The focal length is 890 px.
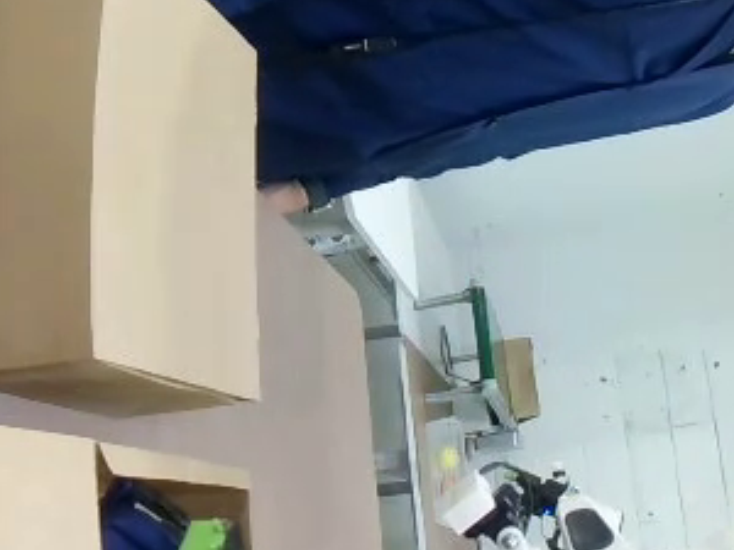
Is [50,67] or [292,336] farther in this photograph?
[292,336]

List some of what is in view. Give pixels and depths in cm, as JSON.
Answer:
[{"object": "smaller tan cardboard box", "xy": [106, 174], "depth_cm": 40.1}]

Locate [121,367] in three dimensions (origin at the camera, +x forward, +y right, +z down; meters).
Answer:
(0.393, -0.112, 0.042)

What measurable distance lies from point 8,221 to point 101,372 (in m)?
0.08

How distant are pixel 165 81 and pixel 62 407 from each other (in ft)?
0.63

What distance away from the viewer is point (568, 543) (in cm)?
46.3

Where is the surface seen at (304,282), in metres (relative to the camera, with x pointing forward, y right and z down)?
(1.006, -0.071, 0.008)

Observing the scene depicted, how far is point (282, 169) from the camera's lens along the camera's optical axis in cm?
85.8

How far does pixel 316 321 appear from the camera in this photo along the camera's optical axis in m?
1.04

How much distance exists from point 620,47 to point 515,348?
6.607ft

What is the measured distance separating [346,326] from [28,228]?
2.618 feet

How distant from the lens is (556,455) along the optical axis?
3640mm

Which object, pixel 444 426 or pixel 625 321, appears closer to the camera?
pixel 444 426

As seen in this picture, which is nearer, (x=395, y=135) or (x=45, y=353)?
(x=45, y=353)

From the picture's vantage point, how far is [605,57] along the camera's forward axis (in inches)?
28.69

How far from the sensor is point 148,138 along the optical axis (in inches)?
17.40

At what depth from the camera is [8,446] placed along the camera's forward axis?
12.47 inches

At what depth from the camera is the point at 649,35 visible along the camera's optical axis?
2.331 ft
